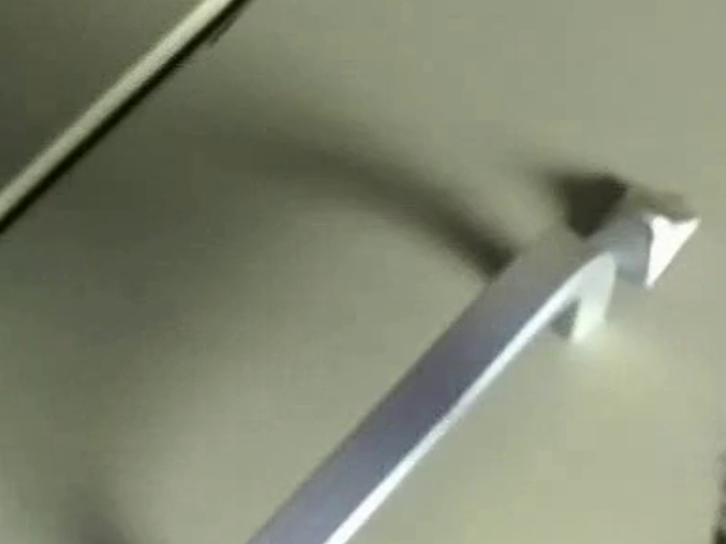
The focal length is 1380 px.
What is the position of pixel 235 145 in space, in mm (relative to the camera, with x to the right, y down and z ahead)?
(-25, -25, 271)

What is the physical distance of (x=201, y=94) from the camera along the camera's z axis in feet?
0.914

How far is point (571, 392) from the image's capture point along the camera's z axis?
242 millimetres

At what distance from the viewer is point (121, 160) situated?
0.270m

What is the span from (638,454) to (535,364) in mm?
22

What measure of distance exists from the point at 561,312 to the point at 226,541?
0.068 metres

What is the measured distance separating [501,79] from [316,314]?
0.201 feet

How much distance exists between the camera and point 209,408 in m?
0.241

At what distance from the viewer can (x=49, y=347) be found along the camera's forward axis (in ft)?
0.813

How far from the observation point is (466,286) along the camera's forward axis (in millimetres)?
253

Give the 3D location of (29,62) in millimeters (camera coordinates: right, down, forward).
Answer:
(-69, -44, 282)

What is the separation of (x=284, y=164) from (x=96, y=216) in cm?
3.7

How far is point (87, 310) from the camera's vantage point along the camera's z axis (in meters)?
0.252

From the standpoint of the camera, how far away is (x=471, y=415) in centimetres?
24.0

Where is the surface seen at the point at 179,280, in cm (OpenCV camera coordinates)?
(-3.4, 0.1, 25.5)

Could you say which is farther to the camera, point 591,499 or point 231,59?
point 231,59

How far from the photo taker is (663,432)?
0.782 ft

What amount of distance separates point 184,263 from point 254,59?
5.0 cm

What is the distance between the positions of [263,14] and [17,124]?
0.182 ft
